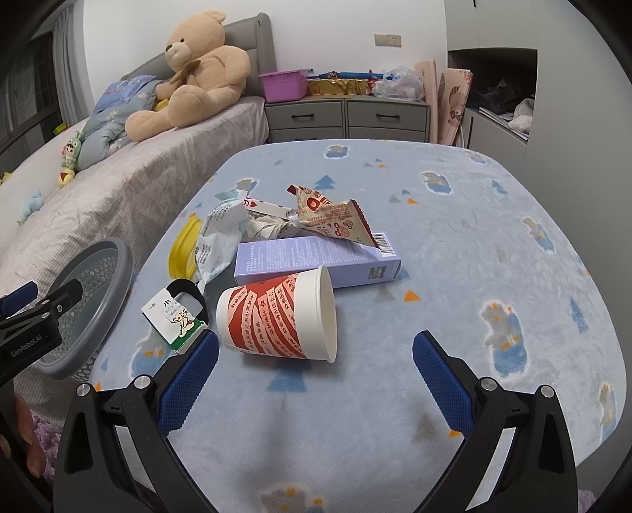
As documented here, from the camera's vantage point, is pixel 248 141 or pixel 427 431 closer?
pixel 427 431

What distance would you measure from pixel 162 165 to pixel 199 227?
561 millimetres

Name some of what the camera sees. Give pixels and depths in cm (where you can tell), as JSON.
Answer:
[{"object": "blue-blanketed table", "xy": [454, 245], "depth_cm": 26.4}, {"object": "red-and-white paper cup", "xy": [277, 320], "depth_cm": 15.0}, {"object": "purple box", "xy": [316, 261]}, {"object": "small milk carton", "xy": [174, 316], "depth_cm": 19.1}, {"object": "yellow ring", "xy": [182, 253]}]

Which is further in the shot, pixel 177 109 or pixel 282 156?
pixel 177 109

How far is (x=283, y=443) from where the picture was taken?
14.0 centimetres

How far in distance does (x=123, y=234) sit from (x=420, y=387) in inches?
27.01

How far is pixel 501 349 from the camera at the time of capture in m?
0.165

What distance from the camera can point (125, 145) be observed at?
1.000 meters

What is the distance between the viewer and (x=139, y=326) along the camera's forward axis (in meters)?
0.217

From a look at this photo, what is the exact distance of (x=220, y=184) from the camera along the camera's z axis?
431 millimetres

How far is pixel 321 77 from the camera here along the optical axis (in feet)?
3.982

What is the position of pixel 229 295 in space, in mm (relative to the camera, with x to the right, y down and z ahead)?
(-65, 23, 172)

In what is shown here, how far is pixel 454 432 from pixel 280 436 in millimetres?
131

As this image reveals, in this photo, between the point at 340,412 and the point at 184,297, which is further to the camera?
the point at 184,297

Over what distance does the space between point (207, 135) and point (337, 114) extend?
74.5 cm

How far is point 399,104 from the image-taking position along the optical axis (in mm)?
1046

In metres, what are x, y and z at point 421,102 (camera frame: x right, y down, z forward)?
(0.579, -0.891, 1.026)

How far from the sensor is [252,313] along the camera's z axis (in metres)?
0.156
